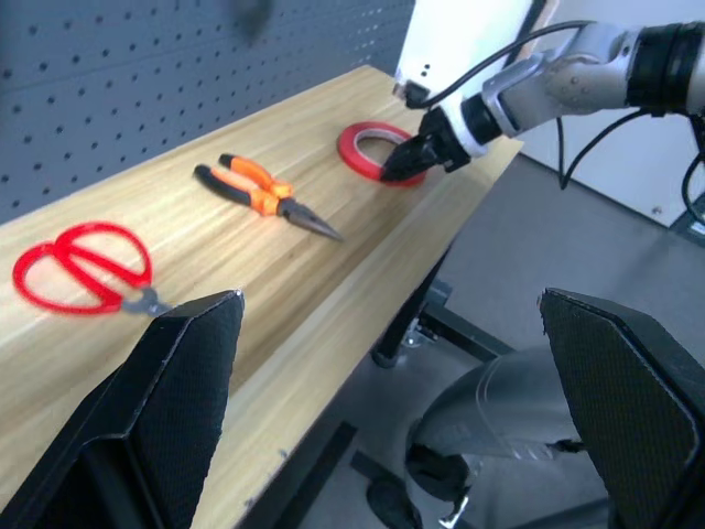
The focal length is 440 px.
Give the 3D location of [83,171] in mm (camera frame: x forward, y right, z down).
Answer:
(378, -233, -85)

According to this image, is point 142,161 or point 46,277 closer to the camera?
point 46,277

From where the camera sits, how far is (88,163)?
37.8cm

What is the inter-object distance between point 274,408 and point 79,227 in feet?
0.72

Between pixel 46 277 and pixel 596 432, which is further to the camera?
pixel 46 277

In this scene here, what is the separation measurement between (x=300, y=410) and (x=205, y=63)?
0.35 m

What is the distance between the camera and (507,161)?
2.009 feet

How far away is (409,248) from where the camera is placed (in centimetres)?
43.6

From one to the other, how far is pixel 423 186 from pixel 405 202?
0.04 m

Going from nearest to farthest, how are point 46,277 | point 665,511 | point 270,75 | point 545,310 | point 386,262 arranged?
point 665,511 < point 545,310 < point 46,277 < point 386,262 < point 270,75

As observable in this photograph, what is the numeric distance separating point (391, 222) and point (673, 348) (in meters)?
0.39

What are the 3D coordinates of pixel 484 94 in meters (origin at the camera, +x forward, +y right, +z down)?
(0.396, 0.124, -0.160)

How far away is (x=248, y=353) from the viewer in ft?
1.04

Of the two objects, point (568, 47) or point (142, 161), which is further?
point (142, 161)

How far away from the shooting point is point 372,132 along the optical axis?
21.93 inches

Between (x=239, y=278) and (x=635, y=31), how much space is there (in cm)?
35.9

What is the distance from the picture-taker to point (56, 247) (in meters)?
0.33

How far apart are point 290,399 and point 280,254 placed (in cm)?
13.9

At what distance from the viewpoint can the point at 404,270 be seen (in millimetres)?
414

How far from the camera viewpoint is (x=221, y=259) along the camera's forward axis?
0.37 m

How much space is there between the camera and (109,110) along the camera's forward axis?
36.7 cm

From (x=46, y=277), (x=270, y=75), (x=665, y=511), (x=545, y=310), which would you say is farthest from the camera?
(x=270, y=75)

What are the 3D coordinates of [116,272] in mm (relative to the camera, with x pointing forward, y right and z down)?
(328, -177, 3)
